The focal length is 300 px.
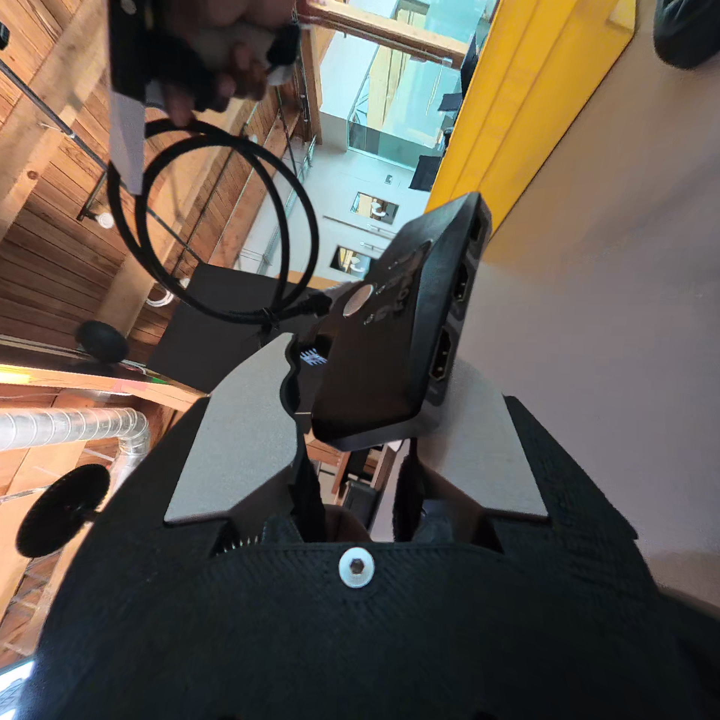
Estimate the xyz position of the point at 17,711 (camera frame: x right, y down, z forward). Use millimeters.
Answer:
(-538, 551, 474)

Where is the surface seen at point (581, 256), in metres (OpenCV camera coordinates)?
(0.141, -0.066, 0.193)

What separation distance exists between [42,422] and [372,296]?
280.3cm

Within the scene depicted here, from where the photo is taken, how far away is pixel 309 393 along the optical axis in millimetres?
580

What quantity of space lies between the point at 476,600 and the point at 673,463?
0.330 feet

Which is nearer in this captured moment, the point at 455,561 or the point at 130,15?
the point at 455,561

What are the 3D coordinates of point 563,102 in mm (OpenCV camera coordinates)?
(182, -230, 270)

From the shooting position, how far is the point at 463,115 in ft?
0.97

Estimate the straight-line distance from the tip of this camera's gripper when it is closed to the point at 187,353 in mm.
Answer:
659

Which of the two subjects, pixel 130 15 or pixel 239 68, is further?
pixel 239 68

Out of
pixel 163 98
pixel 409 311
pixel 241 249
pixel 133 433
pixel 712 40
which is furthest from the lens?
pixel 241 249

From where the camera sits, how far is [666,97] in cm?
16.7

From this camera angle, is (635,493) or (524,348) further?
(524,348)

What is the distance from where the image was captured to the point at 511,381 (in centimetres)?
22.5

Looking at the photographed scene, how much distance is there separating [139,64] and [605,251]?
0.27m

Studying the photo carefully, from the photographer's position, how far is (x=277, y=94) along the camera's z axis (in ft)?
13.99

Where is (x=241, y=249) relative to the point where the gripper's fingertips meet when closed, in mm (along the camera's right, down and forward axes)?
(-1925, -1782, 4757)

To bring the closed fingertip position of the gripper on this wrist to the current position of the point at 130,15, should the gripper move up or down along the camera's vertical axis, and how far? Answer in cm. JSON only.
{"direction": "up", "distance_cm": 15.8}

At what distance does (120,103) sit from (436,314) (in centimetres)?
21.6

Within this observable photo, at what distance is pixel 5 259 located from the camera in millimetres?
2132

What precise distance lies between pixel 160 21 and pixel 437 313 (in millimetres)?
227

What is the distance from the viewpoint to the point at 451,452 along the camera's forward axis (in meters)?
0.07

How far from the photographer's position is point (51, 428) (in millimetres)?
2014

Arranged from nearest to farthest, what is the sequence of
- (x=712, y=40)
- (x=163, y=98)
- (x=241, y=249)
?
(x=712, y=40)
(x=163, y=98)
(x=241, y=249)

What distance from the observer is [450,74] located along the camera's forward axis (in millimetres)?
4466

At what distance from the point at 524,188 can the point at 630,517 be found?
0.37 meters

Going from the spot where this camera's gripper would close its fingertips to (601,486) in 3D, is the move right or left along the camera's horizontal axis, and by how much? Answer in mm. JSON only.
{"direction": "right", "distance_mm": 98}
